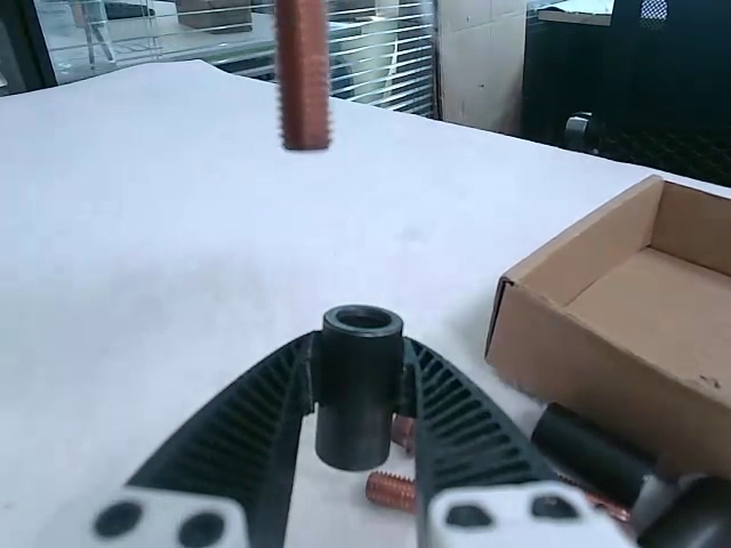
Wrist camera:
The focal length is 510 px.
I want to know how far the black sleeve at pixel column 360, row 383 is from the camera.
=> 12.5 centimeters
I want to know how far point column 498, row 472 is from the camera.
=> 8.7 centimeters
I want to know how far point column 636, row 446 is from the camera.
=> 17.3 centimeters
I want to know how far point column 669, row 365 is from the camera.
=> 22.4 centimeters
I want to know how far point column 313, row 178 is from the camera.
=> 40.2 centimeters
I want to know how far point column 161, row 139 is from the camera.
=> 47.3 centimeters
